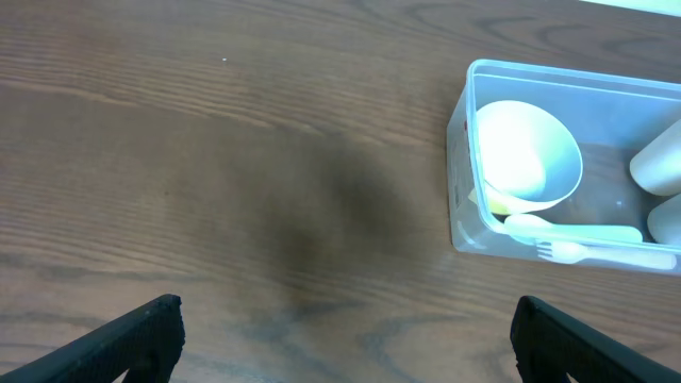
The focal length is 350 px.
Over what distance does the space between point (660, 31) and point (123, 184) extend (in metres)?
0.794

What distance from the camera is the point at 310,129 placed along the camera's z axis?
40.8 cm

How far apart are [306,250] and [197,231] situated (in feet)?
0.366

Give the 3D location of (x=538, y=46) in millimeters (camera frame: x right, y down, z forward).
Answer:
(289, -216, 507)

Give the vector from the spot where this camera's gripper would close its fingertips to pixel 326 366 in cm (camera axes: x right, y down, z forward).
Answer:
(-1.5, 12.0, 20.7)

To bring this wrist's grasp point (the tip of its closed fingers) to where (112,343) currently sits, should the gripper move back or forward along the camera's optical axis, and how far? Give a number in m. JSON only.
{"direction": "back", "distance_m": 0.024}

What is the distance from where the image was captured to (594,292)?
35.2 centimetres

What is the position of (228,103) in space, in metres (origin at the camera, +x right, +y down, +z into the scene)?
(-0.139, -0.106, 0.415)

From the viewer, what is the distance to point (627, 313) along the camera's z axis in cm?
34.5

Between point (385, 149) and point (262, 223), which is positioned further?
point (385, 149)

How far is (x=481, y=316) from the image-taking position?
0.332m

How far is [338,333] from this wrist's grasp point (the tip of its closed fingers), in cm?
24.0

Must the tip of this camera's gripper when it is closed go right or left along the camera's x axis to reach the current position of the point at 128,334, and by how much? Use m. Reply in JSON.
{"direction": "left", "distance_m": 0.047}

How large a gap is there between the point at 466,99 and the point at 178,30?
0.387 meters

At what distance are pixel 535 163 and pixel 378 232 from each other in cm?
19.4

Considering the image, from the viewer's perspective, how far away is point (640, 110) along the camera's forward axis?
1.228 feet

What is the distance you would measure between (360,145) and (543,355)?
34.1 cm

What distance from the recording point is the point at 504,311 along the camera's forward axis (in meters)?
0.336

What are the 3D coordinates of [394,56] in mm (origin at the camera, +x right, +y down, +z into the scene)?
(69, -185, 472)

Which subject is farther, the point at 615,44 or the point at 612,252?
the point at 615,44

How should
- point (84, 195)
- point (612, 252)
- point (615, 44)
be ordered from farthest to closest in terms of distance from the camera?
1. point (615, 44)
2. point (84, 195)
3. point (612, 252)

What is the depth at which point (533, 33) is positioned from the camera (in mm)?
517

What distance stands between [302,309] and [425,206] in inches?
6.57

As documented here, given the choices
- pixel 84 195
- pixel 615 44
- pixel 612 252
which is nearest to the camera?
pixel 612 252

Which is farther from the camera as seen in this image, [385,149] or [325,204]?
[385,149]

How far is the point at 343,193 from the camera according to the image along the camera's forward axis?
0.377 meters

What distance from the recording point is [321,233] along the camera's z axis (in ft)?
1.164
